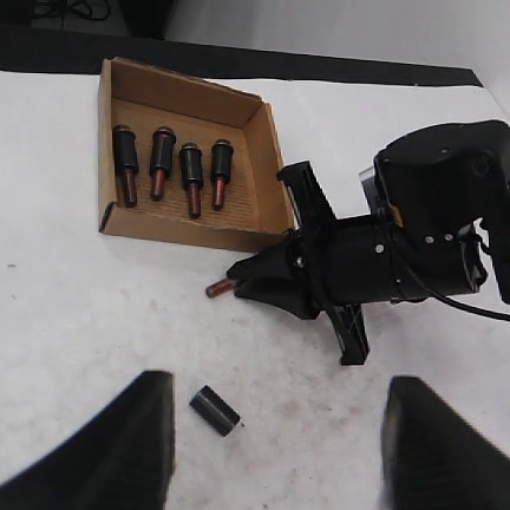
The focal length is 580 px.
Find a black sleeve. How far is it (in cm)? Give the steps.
Pixel: (215, 411)
Edges: (196, 392), (233, 429)
Size in pixels = √((233 - 196)² + (429 - 392)²) = 52 px
Physical size ≈ 3.5 cm
Depth = focal length × physical size / size in pixels = 580 × 3.5 / 52 = 39.0 cm
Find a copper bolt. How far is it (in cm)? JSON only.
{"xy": [217, 288], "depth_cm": 45.9}
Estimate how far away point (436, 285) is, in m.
0.382
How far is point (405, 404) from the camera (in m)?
0.103
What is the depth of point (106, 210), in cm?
42.4
